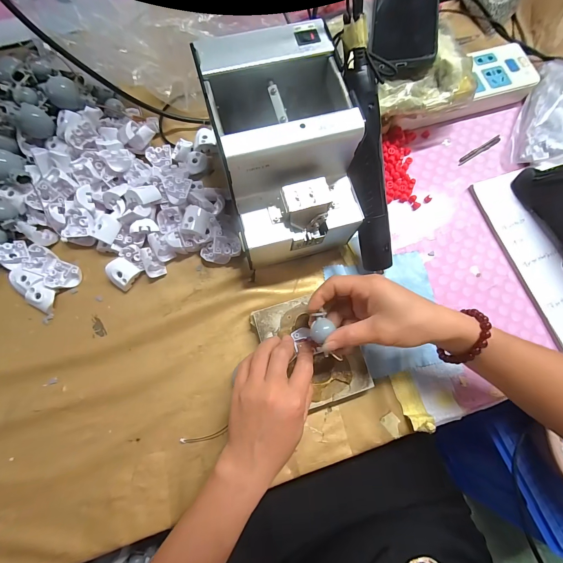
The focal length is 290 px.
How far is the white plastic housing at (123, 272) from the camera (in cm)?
34.5
